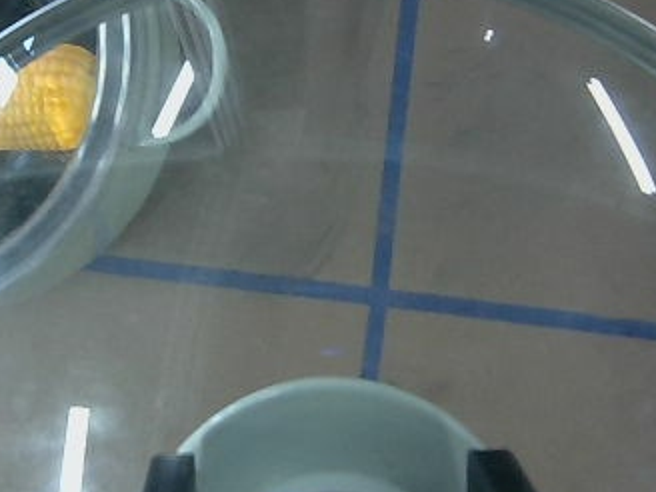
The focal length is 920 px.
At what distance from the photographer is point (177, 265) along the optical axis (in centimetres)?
43.6

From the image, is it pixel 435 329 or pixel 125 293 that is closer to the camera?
pixel 125 293

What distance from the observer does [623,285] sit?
1.614 ft

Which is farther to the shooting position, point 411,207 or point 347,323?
point 347,323

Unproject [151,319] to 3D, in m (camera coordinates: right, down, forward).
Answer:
(-0.084, 0.034, 0.437)

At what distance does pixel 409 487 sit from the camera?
149 mm

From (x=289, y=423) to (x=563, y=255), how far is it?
36.5cm

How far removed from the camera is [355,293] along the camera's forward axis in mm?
490

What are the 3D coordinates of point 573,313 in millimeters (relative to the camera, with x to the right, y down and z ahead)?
(136, 37, 531)

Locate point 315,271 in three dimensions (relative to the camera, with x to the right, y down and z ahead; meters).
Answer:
(-0.007, 0.012, 0.469)

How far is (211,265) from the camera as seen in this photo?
442mm

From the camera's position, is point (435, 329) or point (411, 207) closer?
point (411, 207)

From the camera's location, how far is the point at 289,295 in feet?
1.62

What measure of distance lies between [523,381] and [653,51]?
0.33 m

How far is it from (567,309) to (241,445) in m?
0.37

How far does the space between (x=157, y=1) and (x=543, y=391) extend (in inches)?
14.29

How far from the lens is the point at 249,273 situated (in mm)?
447

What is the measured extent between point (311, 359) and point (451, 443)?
33.0 cm

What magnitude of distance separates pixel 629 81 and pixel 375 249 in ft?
0.86

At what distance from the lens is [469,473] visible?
0.516 ft

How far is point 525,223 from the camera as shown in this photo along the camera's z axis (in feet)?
1.54
